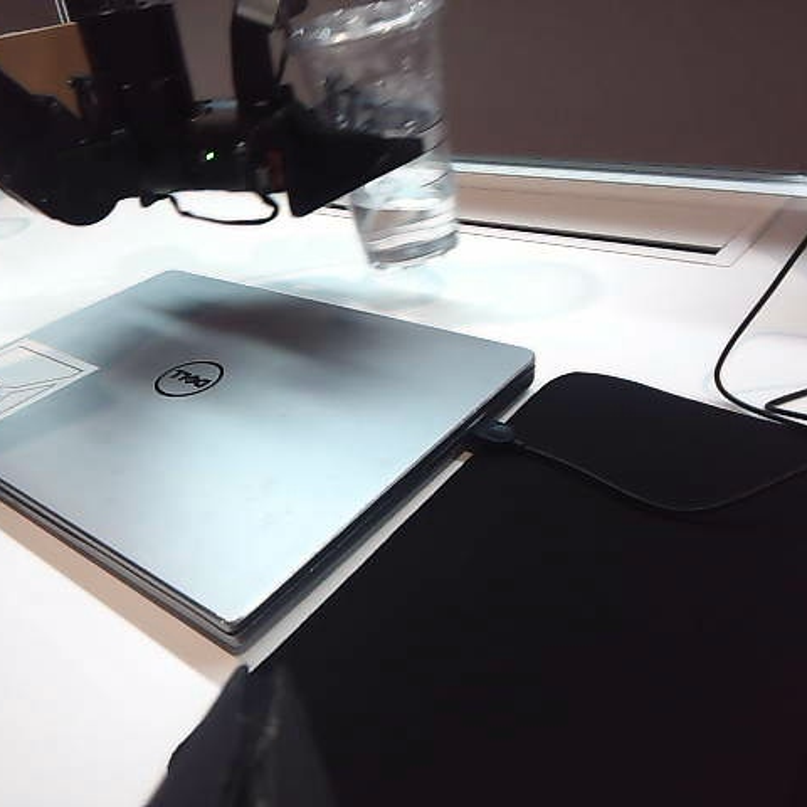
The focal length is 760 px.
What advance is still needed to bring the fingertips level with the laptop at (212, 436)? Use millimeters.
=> Estimated 255 millimeters.
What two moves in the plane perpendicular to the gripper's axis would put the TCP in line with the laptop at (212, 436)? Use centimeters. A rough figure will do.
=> It's 6 centimeters left and 13 centimeters down in the gripper's frame.
